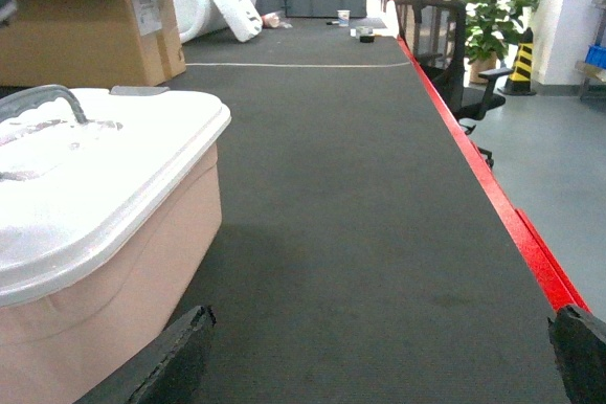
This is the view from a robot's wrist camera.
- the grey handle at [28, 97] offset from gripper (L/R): left: 10.2 in
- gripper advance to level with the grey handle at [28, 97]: 10.0 in
